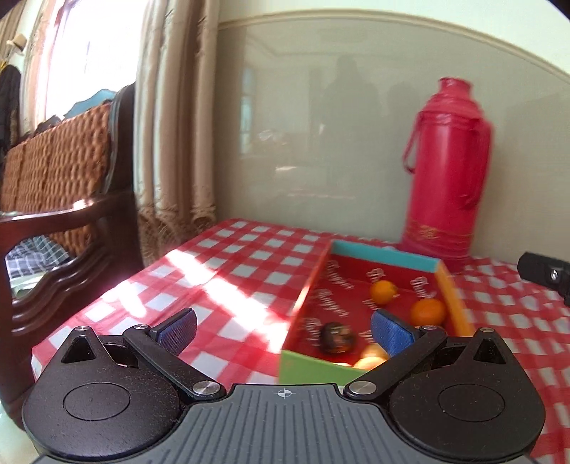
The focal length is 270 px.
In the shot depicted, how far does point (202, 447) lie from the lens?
0.04 meters

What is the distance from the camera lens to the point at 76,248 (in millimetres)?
640

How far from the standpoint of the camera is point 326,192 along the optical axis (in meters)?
0.61

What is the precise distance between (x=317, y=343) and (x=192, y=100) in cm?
59.3

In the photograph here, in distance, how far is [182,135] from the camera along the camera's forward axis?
1.870 ft

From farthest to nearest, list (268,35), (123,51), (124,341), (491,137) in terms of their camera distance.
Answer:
(123,51)
(268,35)
(491,137)
(124,341)

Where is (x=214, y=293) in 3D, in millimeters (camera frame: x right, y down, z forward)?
(-92, 61, 341)

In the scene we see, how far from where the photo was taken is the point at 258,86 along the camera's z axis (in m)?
0.57

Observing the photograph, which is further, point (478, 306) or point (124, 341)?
point (478, 306)

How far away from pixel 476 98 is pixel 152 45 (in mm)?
776

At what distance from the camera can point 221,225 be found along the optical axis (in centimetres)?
59.2

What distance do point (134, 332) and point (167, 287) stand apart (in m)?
0.28

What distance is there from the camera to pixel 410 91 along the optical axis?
0.47 meters

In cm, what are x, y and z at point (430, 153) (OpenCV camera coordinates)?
(25.5, -16.2, 39.4)

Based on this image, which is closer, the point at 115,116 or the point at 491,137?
the point at 491,137

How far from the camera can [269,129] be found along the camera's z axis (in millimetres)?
602

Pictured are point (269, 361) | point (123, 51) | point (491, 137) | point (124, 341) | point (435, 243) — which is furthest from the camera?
point (123, 51)

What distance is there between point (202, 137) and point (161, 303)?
17.12 inches

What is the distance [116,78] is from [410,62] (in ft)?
3.50

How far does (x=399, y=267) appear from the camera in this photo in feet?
1.20

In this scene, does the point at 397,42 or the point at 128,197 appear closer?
the point at 397,42

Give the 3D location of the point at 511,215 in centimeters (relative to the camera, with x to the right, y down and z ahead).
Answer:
(55.2, -7.5, 47.1)

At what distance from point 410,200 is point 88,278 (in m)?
0.78
